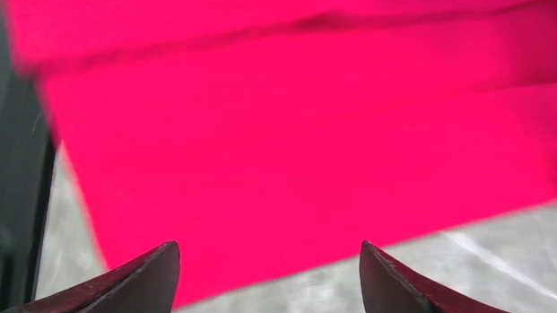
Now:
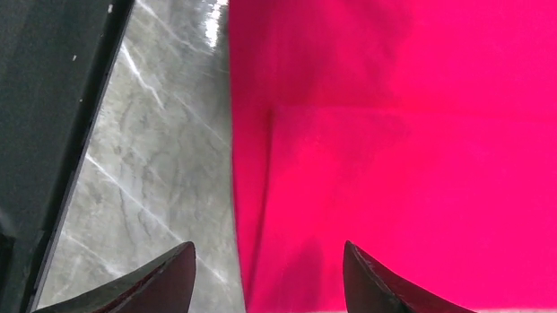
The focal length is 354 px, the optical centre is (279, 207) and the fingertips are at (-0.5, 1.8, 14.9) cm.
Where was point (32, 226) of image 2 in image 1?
[24, 240]
